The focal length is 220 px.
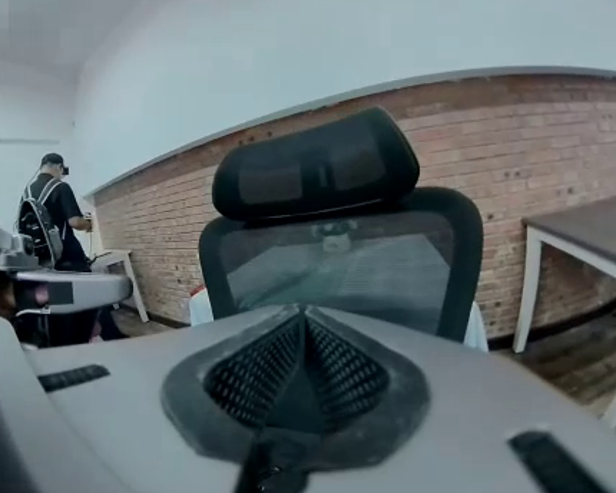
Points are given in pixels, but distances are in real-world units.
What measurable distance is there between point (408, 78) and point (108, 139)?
2238mm

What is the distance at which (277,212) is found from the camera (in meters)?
0.371

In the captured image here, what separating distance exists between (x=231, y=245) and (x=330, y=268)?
202mm

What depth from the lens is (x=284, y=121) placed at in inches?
37.76

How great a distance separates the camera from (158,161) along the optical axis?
1214 millimetres

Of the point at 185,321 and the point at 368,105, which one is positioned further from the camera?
the point at 185,321

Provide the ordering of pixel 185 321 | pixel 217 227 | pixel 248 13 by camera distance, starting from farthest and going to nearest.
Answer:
pixel 185 321 → pixel 248 13 → pixel 217 227

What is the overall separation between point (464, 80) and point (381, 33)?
0.425m

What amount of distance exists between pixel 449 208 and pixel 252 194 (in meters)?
0.316

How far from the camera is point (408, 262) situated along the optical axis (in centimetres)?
31.0

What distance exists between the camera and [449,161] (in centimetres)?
80.0

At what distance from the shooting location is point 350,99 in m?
0.833

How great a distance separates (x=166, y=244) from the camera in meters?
1.516

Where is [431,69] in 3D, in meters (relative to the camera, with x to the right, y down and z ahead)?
(0.500, -0.663, 0.600)

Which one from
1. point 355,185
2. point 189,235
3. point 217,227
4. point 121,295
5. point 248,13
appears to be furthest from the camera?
point 189,235

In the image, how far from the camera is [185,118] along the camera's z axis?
38.87 inches

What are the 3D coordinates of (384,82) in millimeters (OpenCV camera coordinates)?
(314, -633, 674)

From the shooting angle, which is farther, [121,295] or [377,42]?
[377,42]

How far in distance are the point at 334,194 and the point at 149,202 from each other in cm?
174.7

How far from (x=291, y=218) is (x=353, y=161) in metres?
0.144

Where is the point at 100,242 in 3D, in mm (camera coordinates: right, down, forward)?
(-2475, 71, 2005)

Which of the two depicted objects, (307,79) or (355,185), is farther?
(307,79)

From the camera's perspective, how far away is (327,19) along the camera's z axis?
62.3 centimetres
